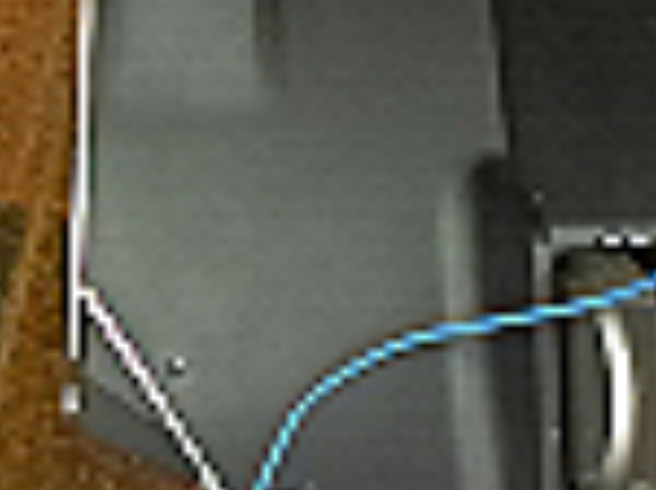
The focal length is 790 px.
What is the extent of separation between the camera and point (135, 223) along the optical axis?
41.0 centimetres

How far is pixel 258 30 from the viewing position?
43.0cm

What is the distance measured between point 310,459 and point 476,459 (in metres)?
0.081

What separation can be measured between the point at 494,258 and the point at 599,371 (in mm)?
90

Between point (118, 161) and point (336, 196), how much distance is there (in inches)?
4.38

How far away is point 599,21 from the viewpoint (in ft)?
1.603

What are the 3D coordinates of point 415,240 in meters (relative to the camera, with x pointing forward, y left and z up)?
(0.413, -0.046, 0.003)

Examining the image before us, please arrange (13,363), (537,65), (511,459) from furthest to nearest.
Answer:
(13,363), (537,65), (511,459)

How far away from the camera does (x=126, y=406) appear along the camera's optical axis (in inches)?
15.72

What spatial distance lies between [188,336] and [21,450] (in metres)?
0.355

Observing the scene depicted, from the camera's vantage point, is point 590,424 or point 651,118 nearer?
point 590,424

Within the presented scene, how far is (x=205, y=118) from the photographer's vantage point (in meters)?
0.421

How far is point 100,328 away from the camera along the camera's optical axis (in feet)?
1.314

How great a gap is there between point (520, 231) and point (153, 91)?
205 millimetres

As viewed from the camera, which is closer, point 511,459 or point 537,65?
point 511,459

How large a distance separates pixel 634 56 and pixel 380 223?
0.700ft

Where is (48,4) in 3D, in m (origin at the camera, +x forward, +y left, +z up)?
(0.702, 0.239, 0.209)

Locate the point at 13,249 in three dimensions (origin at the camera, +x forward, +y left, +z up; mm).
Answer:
(692, 257, -2)

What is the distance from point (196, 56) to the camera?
1.395 ft

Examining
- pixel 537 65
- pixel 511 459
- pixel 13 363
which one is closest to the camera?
pixel 511 459

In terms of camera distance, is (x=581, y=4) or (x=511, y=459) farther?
(x=581, y=4)

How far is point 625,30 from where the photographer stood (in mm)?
489

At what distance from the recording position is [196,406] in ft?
1.303
